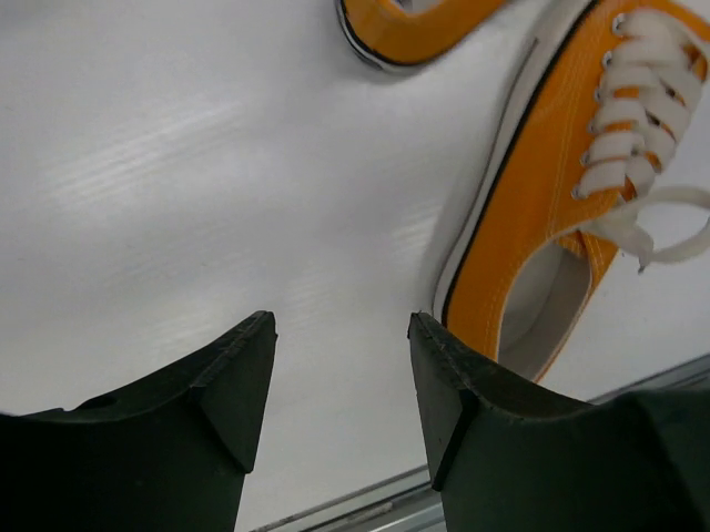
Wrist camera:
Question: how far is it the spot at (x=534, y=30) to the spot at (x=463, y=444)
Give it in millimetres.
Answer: approximately 248mm

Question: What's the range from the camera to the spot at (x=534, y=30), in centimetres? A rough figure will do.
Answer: approximately 24cm

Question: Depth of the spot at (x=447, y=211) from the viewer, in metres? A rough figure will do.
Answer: approximately 0.26m

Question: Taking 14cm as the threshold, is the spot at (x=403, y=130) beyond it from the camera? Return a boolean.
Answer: true

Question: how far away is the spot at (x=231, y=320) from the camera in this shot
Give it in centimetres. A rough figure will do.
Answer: approximately 26cm

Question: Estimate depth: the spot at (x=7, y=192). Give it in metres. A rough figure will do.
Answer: approximately 0.23m

